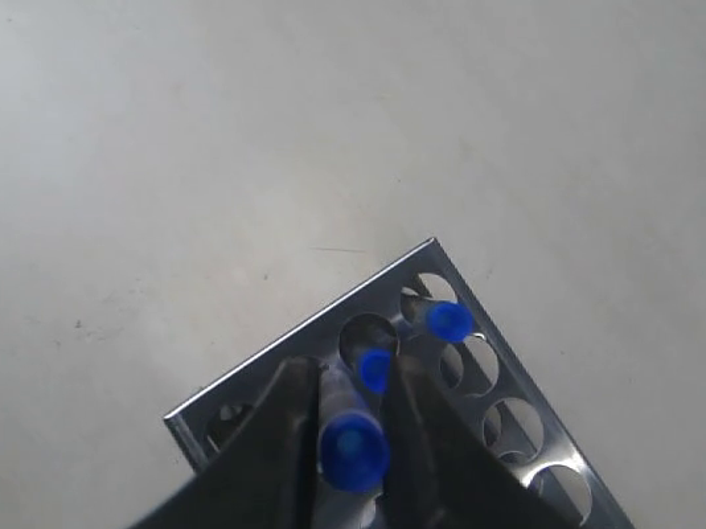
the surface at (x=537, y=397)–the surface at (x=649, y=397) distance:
5 in
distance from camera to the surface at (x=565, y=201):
13 in
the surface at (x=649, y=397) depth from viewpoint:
12 in
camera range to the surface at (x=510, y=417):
9 in
